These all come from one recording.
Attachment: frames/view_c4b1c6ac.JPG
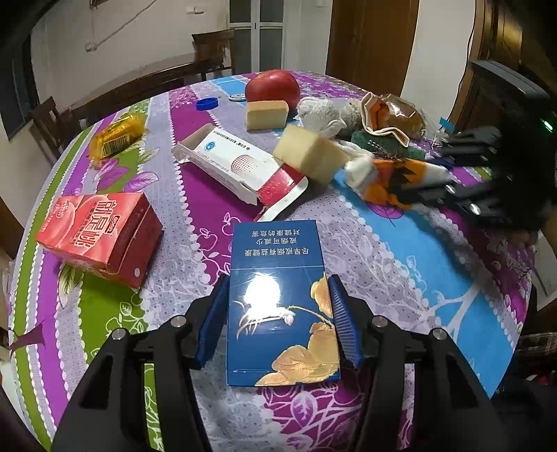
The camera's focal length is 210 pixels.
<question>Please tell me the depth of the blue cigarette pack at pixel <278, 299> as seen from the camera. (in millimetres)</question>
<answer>109 mm</answer>
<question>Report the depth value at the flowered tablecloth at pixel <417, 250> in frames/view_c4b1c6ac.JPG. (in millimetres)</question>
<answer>148 mm</answer>
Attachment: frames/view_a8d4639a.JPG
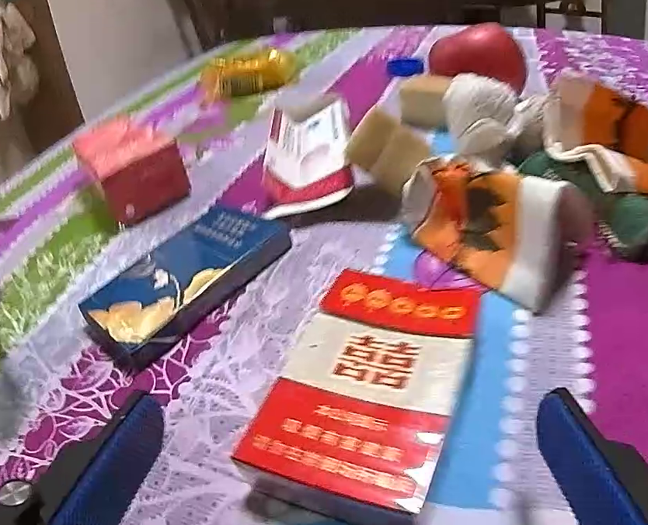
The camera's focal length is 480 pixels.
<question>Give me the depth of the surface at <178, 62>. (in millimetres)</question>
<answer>2025 mm</answer>
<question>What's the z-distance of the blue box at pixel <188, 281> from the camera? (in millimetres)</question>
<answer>206 mm</answer>
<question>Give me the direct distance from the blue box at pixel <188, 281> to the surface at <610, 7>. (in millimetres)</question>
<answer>2640 mm</answer>
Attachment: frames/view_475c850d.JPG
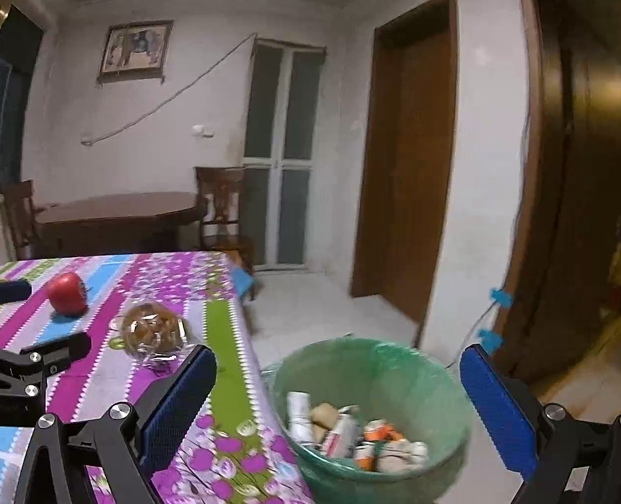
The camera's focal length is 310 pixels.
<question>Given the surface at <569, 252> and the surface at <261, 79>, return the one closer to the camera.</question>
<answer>the surface at <569, 252></answer>
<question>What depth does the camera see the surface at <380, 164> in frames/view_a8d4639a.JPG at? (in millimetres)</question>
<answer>238 mm</answer>
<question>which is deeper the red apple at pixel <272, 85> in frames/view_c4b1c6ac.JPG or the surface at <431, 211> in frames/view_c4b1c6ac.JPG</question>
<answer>the red apple at pixel <272, 85> in frames/view_c4b1c6ac.JPG</answer>
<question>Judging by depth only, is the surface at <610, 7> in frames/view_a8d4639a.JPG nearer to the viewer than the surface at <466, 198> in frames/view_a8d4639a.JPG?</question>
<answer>no</answer>
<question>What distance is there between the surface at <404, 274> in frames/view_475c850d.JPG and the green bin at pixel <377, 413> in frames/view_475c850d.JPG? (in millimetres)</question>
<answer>1797 mm</answer>
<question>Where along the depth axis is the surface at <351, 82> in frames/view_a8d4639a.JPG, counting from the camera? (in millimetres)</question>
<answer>498 mm</answer>
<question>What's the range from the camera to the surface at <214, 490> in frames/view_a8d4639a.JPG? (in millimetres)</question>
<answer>137 mm</answer>
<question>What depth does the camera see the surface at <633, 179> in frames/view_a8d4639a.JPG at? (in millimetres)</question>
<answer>199 mm</answer>
